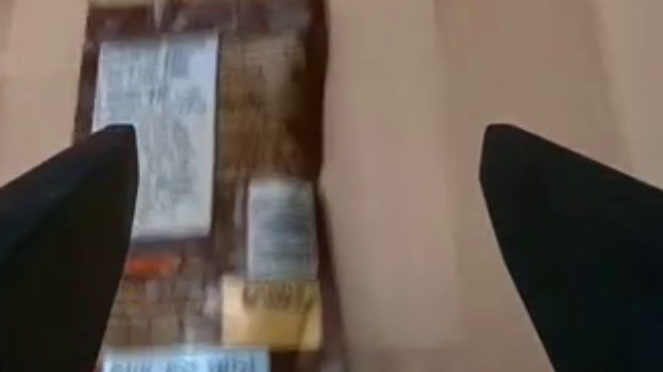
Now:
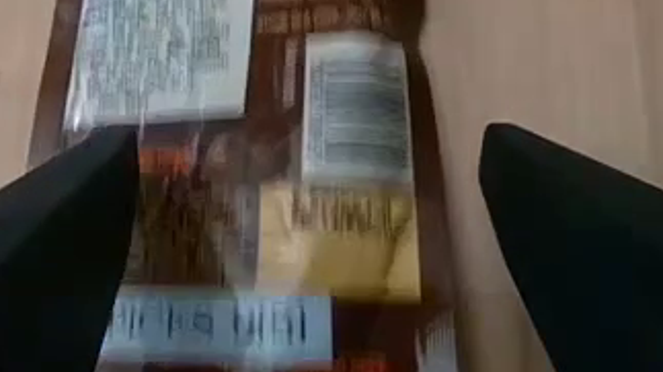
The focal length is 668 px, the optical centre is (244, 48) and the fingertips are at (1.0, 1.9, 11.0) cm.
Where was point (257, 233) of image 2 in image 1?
[218, 310]
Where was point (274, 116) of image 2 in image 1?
[229, 235]
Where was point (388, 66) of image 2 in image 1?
[302, 200]
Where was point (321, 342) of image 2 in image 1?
out of view
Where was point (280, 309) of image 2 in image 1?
[237, 357]
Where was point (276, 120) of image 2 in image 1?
[230, 237]
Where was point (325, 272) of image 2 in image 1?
[264, 333]
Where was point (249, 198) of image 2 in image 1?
[212, 288]
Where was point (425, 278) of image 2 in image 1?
[324, 338]
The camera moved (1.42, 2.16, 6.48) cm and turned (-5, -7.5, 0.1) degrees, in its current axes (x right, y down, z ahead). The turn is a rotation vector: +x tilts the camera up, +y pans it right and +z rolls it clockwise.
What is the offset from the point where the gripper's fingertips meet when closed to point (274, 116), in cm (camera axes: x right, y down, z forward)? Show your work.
Same point in image 1: (229, 235)
Lens distortion: small
With the camera's turn undone = (229, 235) rotated by (5, 7.5, -0.1) degrees = (316, 174)
Parallax in y = 174 - 116 = 58 px
Pixels from centre = 174 - 48 = 126 px
Depth = (focal length * move down - pixels from centre * move ahead) / parallax = (668 * 2.16 - 126 * 6.48) / 58 = (1442.88 - 816.48) / 58 = 626.4 / 58 = 10.8 cm
Right of the camera = (x - centre x) * depth / focal length = (274 - 244) * 10.8 / 668 = 0.5 cm
Down from the camera = (y - centre y) * depth / focal length = (116 - 48) * 10.8 / 668 = 1.1 cm
Offset = (right, down, depth) - fingertips = (0.5, 1.1, 10.8) - (1.0, 1.9, 11.0) = (-0.5, -0.8, -0.2) cm
Between the fingers? yes
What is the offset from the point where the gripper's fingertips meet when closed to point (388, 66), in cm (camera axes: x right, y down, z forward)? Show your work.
Same point in image 1: (302, 200)
Lens distortion: small
With the camera's turn undone = (302, 200) rotated by (5, 7.5, -0.1) degrees = (390, 142)
Parallax in y = 142 - 66 = 76 px
Pixels from centre = 142 - 48 = 94 px
Depth = (focal length * move down - pixels from centre * move ahead) / parallax = (668 * 2.16 - 94 * 6.48) / 76 = (1442.88 - 609.12) / 76 = 833.76 / 76 = 11.0 cm
Right of the camera = (x - centre x) * depth / focal length = (388 - 244) * 11.0 / 668 = 2.4 cm
Down from the camera = (y - centre y) * depth / focal length = (66 - 48) * 11.0 / 668 = 0.3 cm
Offset = (right, down, depth) - fingertips = (2.4, 0.3, 11.0) - (1.0, 1.9, 11.0) = (1.4, -1.6, 0.0) cm
Between the fingers? maybe
